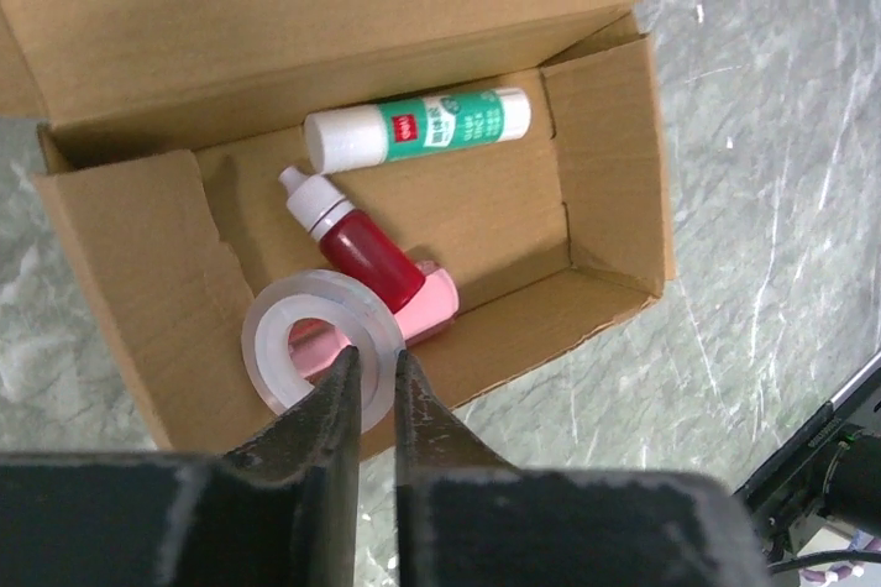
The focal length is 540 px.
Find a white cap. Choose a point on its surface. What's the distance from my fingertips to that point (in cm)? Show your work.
Where the fingertips would meet: pixel (383, 362), depth ≈ 14.9 cm
White cap: pixel (316, 204), depth ≈ 17.1 cm
Forward = object depth - fingertip depth = 17.1 - 14.9 = 2.2 cm
Right of the fingertips ≈ -2.2 cm
Down from the fingertips ≈ -4.8 cm
Straight-line distance = √(forward² + right² + down²) = √(2.2² + (-2.2)² + (-4.8)²) = 5.7 cm
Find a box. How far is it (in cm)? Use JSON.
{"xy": [176, 85], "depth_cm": 11.5}
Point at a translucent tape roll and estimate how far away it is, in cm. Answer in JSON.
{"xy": [324, 295], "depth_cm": 14.5}
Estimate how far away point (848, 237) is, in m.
0.343
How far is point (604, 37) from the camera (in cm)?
18.6
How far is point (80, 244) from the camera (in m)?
0.116
